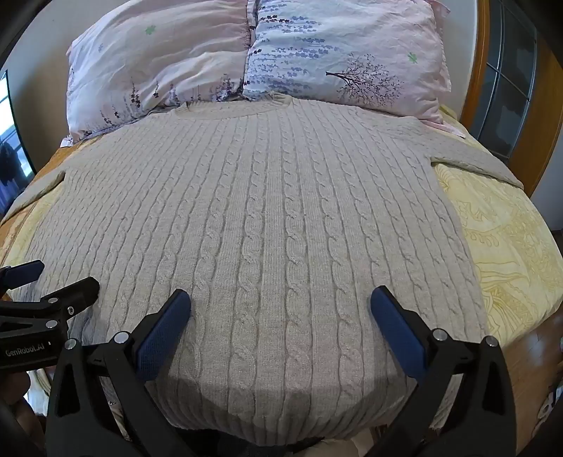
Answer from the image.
Seen from the camera, pixel (261, 402) lies at a depth of 7.4 cm.
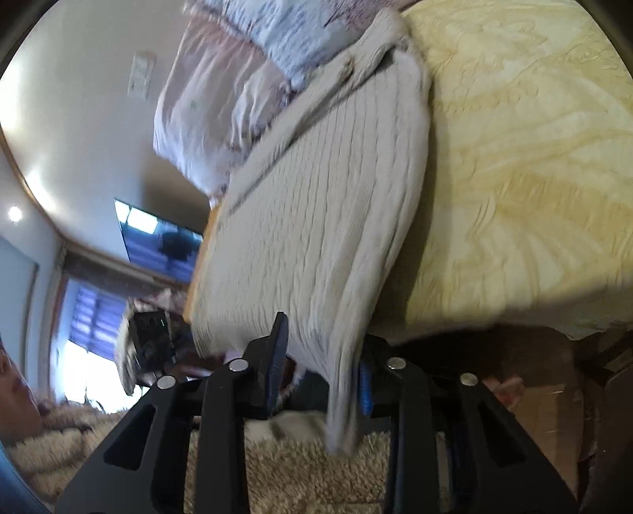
Seen from the camera, pixel (169, 190) lies at a depth of 101.2 cm.
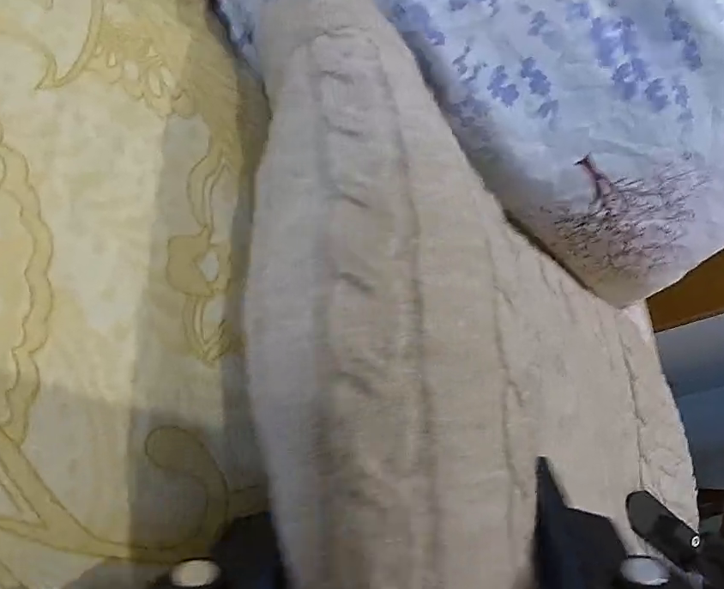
Seen from the camera, pixel (119, 189) lies at a depth of 11.2 cm.
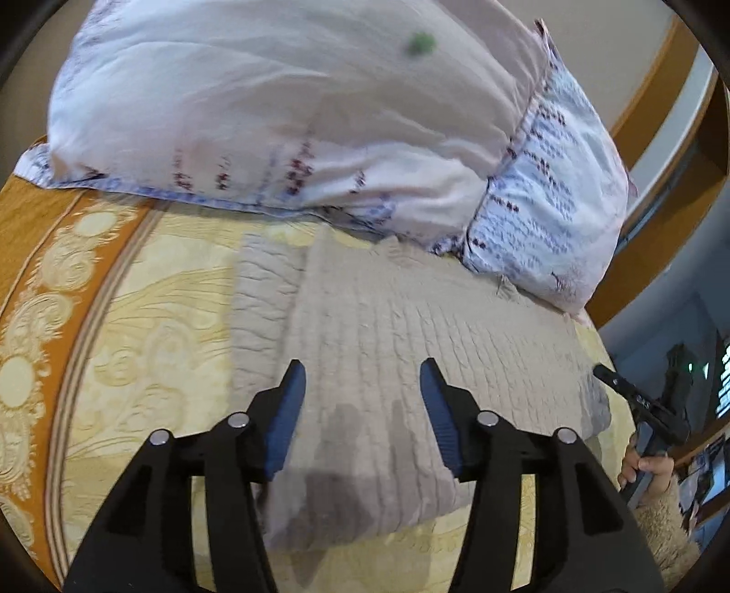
Seen from the camera, pixel (406, 187) lies at a depth of 25.1 cm.
